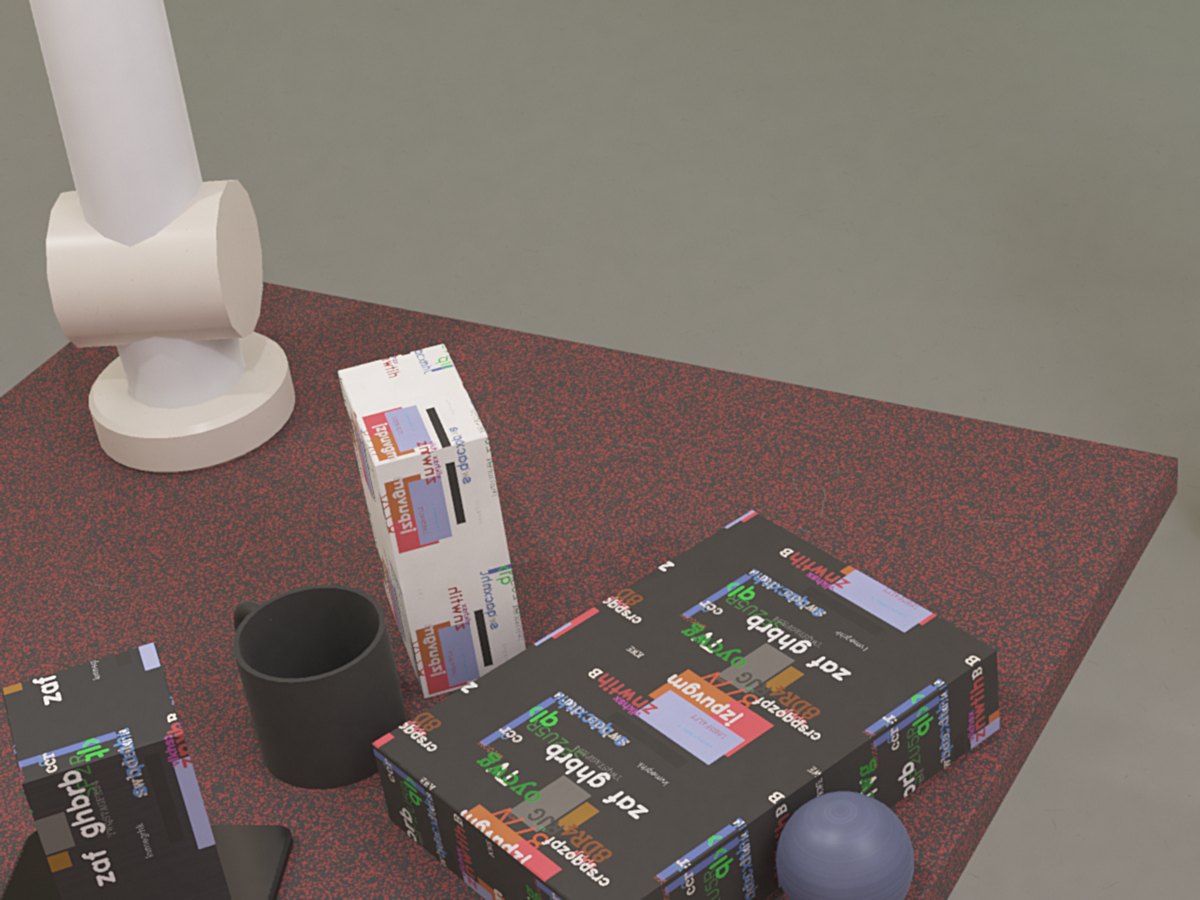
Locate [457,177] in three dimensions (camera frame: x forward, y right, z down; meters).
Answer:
(3.428, -0.208, -0.399)

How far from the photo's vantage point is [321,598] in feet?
4.284

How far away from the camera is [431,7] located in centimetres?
395.4

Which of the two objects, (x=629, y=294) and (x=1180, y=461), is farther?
(x=629, y=294)

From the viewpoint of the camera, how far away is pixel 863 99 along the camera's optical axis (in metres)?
3.477

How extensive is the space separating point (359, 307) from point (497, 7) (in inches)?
90.68

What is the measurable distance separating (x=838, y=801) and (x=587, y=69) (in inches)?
105.01

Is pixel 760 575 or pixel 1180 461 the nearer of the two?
pixel 760 575

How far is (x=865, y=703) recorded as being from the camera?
1.198 metres

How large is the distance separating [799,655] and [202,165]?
2493 millimetres

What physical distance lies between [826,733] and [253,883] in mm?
306

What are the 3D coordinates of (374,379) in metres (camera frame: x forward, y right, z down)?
(1.311, -0.126, -0.039)

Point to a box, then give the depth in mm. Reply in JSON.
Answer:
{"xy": [688, 727], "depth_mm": 1200}

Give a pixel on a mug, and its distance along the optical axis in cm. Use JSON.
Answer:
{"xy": [326, 708], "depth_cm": 124.7}

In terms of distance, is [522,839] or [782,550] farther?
[782,550]

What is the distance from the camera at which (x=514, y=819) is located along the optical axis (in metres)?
1.159

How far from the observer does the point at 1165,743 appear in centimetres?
226.6

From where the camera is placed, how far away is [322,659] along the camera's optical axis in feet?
4.363

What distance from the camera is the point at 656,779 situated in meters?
1.170
